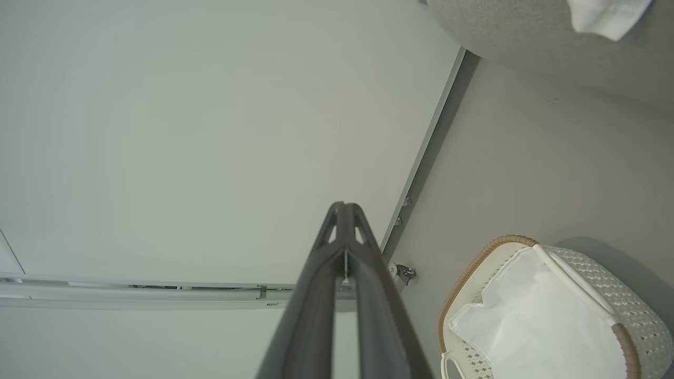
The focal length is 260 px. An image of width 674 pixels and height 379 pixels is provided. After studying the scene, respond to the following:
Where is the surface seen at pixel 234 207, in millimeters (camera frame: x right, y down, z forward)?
(-307, 59, 783)

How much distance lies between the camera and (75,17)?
485 mm

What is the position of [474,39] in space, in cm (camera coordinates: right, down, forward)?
(17.3, -18.5, 31.6)

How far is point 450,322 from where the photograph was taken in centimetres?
49.0

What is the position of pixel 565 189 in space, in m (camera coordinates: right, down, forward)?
(0.401, 0.003, 0.438)

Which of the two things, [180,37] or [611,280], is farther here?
[180,37]

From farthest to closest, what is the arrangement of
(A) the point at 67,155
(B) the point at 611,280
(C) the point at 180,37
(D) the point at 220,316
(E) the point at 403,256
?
(E) the point at 403,256 > (D) the point at 220,316 > (A) the point at 67,155 > (C) the point at 180,37 > (B) the point at 611,280

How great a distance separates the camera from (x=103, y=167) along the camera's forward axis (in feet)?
2.132

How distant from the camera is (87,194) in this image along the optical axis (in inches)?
26.79

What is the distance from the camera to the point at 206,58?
1.874ft

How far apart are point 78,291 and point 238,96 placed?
2.488 ft

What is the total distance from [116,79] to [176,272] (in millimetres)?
630

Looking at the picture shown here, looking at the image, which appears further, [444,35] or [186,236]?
[186,236]

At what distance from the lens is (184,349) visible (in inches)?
27.03

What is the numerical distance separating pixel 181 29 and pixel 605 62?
680mm

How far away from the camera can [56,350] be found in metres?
0.610

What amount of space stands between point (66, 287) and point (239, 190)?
0.603m

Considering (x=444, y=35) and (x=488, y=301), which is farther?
(x=444, y=35)

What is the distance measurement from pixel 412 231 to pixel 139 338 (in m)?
0.870

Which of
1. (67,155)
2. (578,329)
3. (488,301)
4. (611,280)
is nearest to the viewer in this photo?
(611,280)

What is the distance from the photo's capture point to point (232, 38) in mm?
558

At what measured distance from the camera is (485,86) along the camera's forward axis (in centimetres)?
64.5

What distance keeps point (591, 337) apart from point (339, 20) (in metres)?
0.704
